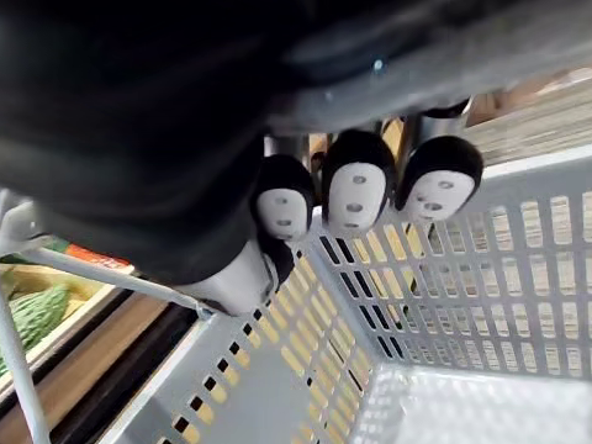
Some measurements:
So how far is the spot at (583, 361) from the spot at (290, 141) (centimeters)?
Approx. 28.7cm.
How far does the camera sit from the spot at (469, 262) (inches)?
Approx. 10.6in.
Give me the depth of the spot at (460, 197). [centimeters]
Approx. 10.5cm.
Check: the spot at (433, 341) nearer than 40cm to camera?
Yes.
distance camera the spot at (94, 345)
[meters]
Approx. 0.430m.
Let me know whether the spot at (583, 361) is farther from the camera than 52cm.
No.
